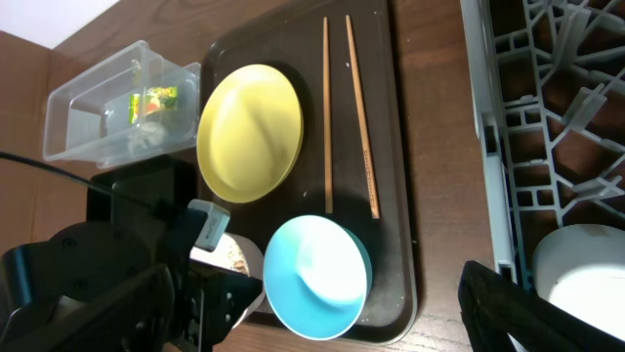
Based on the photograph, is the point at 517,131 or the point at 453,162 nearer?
the point at 517,131

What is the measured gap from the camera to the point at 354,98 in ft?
1.173

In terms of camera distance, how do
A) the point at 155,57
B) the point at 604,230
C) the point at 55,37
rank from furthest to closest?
the point at 55,37 > the point at 155,57 > the point at 604,230

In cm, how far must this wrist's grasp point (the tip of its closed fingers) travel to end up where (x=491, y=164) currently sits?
15.7

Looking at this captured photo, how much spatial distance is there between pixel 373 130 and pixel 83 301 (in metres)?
0.282

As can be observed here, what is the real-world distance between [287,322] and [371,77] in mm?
274

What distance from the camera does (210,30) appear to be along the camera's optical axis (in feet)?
1.684

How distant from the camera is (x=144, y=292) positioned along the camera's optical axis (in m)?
0.080

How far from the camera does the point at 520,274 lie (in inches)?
9.94

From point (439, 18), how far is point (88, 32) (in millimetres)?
841

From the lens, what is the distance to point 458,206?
0.292 meters

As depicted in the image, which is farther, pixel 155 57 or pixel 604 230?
pixel 155 57

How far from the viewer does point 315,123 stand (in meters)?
0.382

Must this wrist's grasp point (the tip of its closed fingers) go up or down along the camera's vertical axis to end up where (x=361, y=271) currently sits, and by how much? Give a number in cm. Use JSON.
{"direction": "down", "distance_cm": 5.2}

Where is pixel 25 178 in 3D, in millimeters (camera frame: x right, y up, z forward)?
(-750, -11, 830)

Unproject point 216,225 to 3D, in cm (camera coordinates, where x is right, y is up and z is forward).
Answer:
(-8.6, -4.7, 29.3)

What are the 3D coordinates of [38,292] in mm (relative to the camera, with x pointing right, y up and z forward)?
(-141, -62, 164)

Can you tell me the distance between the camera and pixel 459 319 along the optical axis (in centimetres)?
28.2

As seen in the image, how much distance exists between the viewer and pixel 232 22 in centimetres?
48.6

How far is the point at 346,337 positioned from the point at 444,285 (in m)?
0.116

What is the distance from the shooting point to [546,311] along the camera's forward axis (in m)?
0.065

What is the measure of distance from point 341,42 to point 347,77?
0.150 feet

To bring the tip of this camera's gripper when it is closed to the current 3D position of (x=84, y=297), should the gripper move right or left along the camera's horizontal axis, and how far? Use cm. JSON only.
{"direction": "left", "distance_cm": 12.5}

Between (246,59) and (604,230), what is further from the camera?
(246,59)

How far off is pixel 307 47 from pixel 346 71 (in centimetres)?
7.1

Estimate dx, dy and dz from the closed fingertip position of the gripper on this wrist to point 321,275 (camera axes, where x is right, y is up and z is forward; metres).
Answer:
(0.014, -0.078, 0.260)

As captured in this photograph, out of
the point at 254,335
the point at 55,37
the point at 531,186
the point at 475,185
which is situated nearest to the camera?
the point at 531,186
